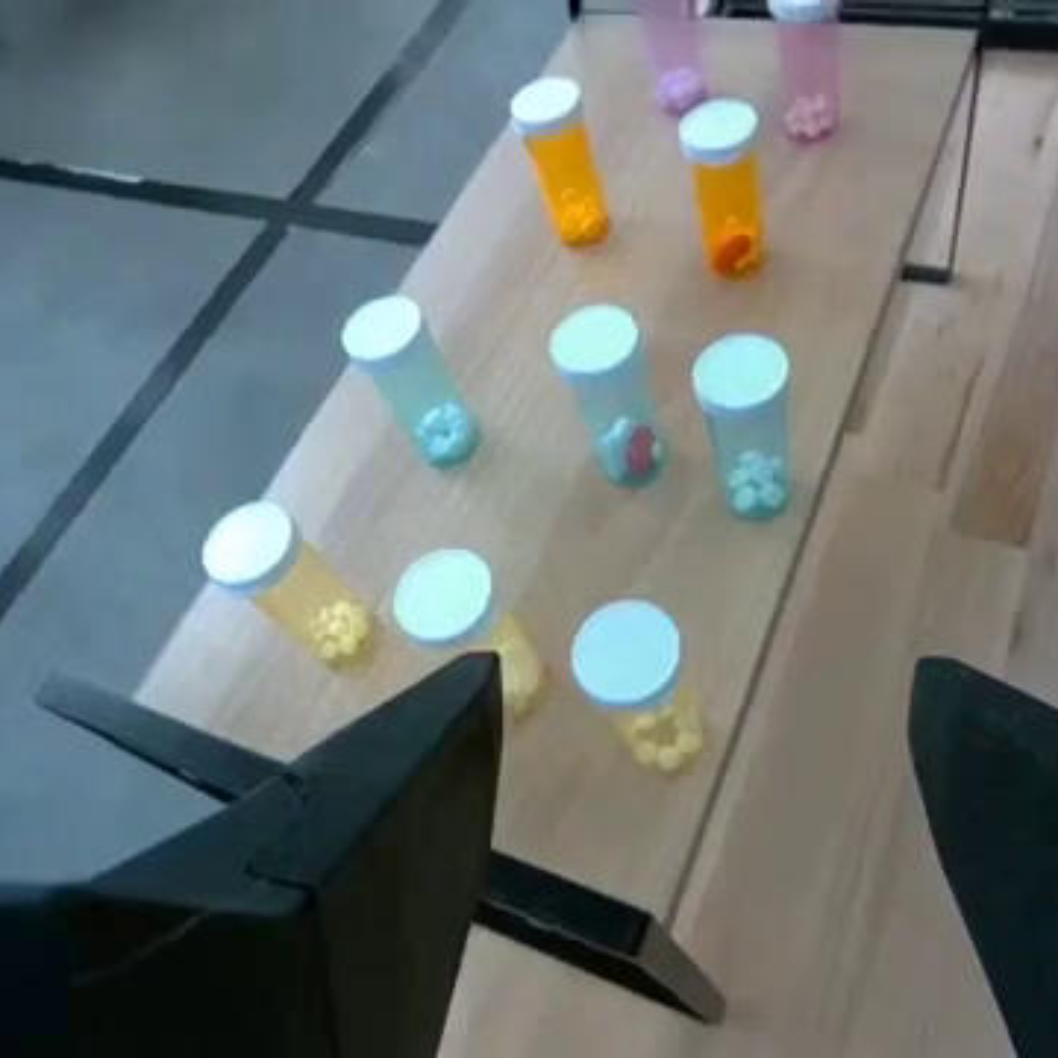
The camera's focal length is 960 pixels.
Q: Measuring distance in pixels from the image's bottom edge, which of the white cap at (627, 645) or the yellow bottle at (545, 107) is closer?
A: The white cap
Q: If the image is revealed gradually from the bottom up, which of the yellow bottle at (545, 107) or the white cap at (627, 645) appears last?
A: The yellow bottle
